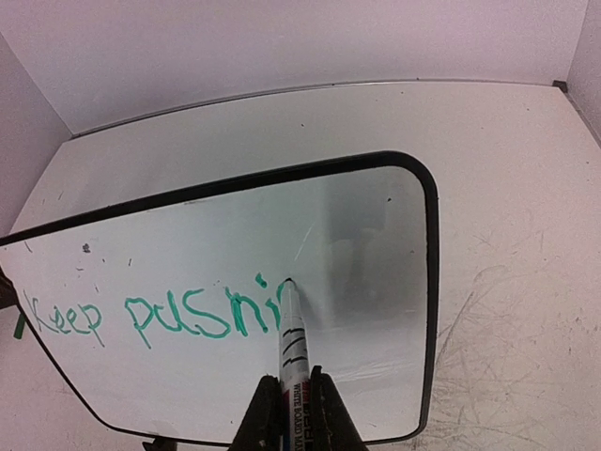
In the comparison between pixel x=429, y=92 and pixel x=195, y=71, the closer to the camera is pixel x=429, y=92.
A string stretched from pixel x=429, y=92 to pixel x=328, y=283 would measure 0.431 meters.
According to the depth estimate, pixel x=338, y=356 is 0.168 meters from the camera.
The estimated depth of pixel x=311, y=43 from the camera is 0.482 meters.
